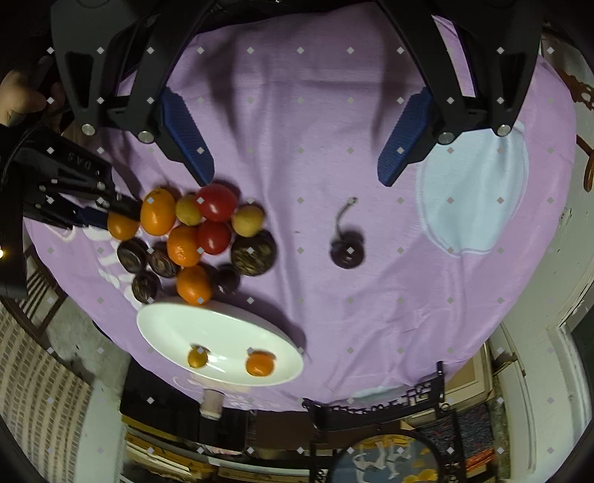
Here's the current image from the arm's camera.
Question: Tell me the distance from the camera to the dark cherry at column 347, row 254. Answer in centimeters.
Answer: Approximately 18.0cm.

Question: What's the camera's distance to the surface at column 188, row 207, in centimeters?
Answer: Approximately 16.6cm.

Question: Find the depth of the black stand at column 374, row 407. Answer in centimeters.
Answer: Approximately 47.7cm.

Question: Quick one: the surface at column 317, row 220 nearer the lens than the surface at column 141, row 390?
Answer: Yes.

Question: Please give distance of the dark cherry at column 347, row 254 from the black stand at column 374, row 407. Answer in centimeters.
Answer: Approximately 54.6cm.

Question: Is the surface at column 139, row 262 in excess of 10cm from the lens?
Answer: Yes.

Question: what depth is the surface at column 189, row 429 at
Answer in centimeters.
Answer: Approximately 158.5cm.

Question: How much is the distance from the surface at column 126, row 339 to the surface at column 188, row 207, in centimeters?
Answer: Approximately 43.6cm.

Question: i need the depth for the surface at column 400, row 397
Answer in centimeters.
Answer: Approximately 45.9cm.

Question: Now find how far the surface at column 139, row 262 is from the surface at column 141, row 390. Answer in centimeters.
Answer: Approximately 158.2cm.

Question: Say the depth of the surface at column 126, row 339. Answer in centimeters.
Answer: Approximately 37.4cm.

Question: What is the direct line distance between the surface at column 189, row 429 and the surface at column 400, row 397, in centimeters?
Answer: Approximately 230.9cm.

